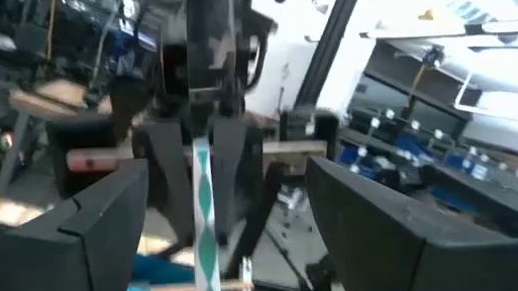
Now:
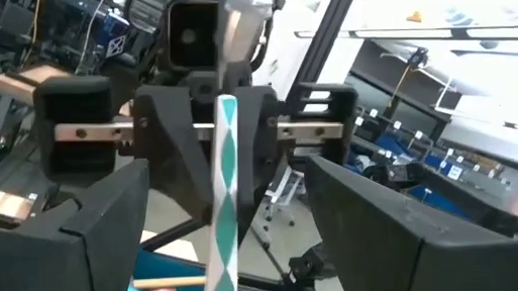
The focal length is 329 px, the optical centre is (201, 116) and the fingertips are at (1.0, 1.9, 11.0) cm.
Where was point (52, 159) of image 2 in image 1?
[65, 181]
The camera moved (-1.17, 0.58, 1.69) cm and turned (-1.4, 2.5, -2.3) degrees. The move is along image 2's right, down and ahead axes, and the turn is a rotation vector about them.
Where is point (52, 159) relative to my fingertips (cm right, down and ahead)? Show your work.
In image 1: (65, 181)
Lens distortion: small
Without the rotation = (65, 181) rotated by (1.4, -2.5, 2.3) degrees = (46, 168)
Disparity in y = 168 − 159 = 9 px, too small to triangulate
Depth ≈ 19.4 cm
Right of the camera = (x − centre x) × depth / focal length = (52 − 201) × 19.4 / 329 = -8.8 cm
Down from the camera = (y − centre y) × depth / focal length = (159 − 116) × 19.4 / 329 = 2.5 cm
From the fingertips = (right, down, depth) − fingertips = (-8.8, 2.5, 19.4) − (1.0, 1.9, 11.0) = (-9.8, 0.6, 8.4) cm
Between the fingers? no
